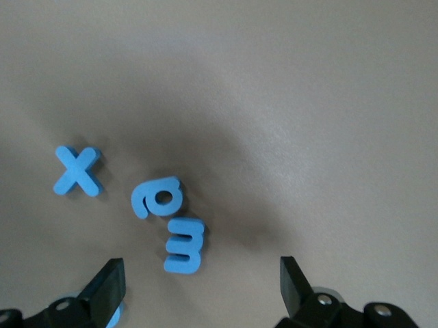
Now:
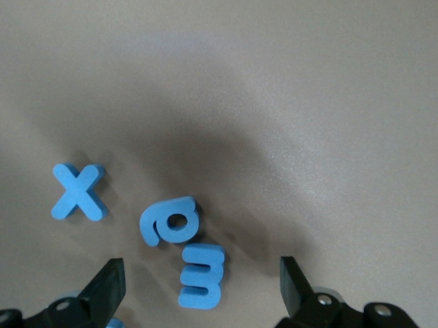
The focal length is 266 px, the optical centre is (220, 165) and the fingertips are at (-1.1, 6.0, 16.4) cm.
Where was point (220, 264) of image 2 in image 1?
[200, 234]
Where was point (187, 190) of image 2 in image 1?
[172, 171]
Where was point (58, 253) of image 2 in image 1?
[59, 226]
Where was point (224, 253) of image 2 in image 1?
[204, 226]
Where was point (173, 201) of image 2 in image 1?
[160, 180]
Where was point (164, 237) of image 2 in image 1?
[152, 211]
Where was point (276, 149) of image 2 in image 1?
[250, 137]
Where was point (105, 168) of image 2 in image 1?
[101, 151]
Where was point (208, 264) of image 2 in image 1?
[190, 235]
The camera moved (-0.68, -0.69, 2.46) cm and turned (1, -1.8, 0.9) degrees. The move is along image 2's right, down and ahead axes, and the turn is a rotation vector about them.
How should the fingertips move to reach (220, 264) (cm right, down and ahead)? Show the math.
In image 1: (200, 234)
Lens distortion: small
Without the rotation = (200, 234) rotated by (-1, 1.8, -0.9) degrees = (209, 239)
Shift in y = 239 - 264 = -25 px
Pixels from centre = 239 - 165 = 74 px
Depth = (focal length · move down - pixels from centre · move ahead) / shift = (266 · (-0.69) - 74 · 2.46) / (-25) = (-183.54 - 182.04) / (-25) = -365.58 / (-25) = 14.6 cm
Right of the camera = (x - centre x) · depth / focal length = (220 - 220) · 14.6 / 266 = 0.0 cm
Down from the camera = (y - centre y) · depth / focal length = (264 - 165) · 14.6 / 266 = 5.4 cm
Offset = (right, down, depth) - fingertips = (0.0, 5.4, 14.6) - (-1.1, 6.0, 16.4) = (1.1, -0.6, -1.8) cm
Is that point where the fingertips would close? yes
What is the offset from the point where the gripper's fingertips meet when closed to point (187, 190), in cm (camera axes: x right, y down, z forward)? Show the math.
In image 1: (172, 171)
Lens distortion: small
Without the rotation = (172, 171) rotated by (-1, 1.8, -0.9) degrees = (181, 176)
Shift in y = 176 - 190 = -14 px
Pixels from centre = 176 - 165 = 11 px
Depth = (focal length · move down - pixels from centre · move ahead) / shift = (266 · (-0.69) - 11 · 2.46) / (-14) = (-183.54 - 27.06) / (-14) = -210.6 / (-14) = 15.0 cm
Right of the camera = (x - centre x) · depth / focal length = (187 - 220) · 15.0 / 266 = -1.9 cm
Down from the camera = (y - centre y) · depth / focal length = (190 - 165) · 15.0 / 266 = 1.4 cm
Offset = (right, down, depth) - fingertips = (-1.9, 1.4, 15.0) - (-1.1, 6.0, 16.4) = (-0.8, -4.6, -1.4) cm
Is that point where the fingertips would close? no
